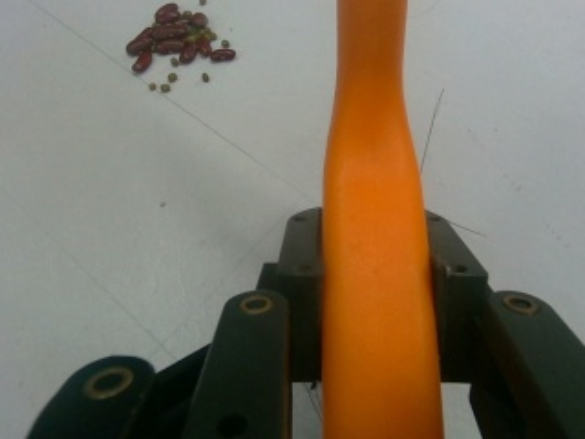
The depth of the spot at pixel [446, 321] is 7 cm.
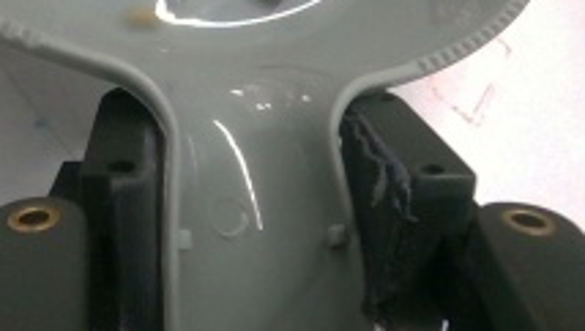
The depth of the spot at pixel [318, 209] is 9 cm.
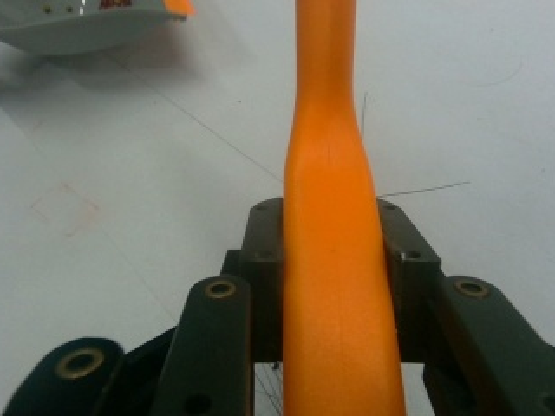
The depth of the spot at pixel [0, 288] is 21 cm.
